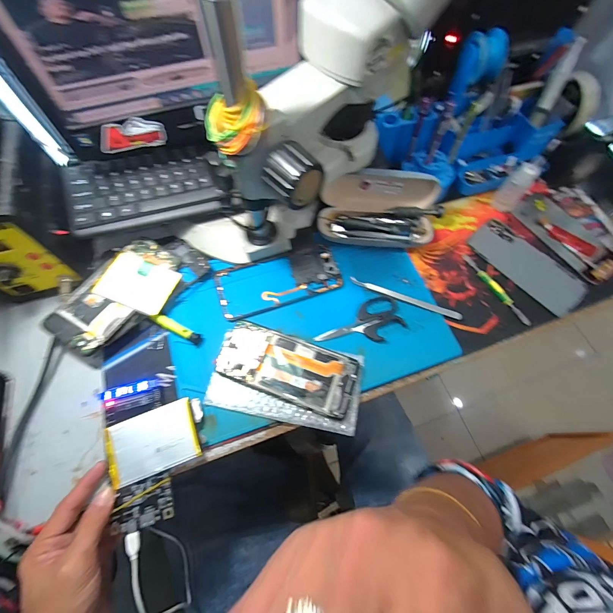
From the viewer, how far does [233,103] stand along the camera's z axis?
0.249 meters

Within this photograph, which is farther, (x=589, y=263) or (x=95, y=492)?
(x=589, y=263)

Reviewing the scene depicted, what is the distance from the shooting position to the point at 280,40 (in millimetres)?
337

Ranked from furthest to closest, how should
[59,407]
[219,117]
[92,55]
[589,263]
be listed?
1. [589,263]
2. [59,407]
3. [92,55]
4. [219,117]

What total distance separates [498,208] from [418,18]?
11.97 inches

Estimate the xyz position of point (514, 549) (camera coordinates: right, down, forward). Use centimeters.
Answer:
(17.3, 20.2, 25.0)

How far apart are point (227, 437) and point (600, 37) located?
783mm

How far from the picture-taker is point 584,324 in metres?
1.121

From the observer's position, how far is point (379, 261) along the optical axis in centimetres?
42.7

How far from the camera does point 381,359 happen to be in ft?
1.219

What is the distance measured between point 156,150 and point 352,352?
382 mm

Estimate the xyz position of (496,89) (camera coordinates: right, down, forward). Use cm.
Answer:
(27.8, -31.7, 43.9)

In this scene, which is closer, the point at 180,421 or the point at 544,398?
the point at 180,421

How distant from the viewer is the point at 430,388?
1.045 m

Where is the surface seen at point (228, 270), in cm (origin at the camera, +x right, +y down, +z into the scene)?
(-10.8, -4.9, 41.3)

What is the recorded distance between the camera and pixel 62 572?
254 millimetres

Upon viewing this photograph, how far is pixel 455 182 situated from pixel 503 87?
14.6cm

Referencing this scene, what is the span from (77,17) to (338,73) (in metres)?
0.238

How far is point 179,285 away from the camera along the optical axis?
0.395 meters

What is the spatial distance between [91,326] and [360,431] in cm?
41.8

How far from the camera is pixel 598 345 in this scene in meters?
1.113

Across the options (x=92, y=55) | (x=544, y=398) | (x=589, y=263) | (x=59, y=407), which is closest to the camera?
(x=92, y=55)

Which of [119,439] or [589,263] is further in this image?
[589,263]
